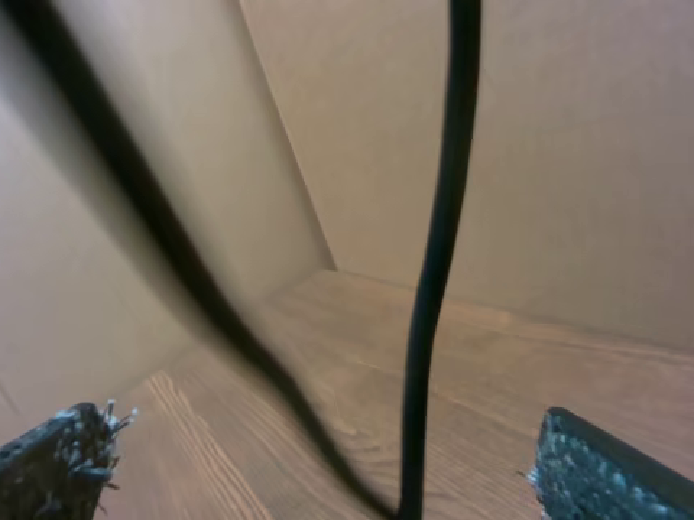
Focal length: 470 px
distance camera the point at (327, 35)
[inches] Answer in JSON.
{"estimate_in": 25.5}
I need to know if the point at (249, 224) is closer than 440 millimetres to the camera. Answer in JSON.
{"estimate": false}
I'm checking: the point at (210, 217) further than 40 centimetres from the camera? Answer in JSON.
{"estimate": true}
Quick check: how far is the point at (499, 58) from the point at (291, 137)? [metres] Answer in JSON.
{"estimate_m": 0.471}
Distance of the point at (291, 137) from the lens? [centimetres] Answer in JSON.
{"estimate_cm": 85.8}
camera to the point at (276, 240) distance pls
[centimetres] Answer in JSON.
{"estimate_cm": 97.4}
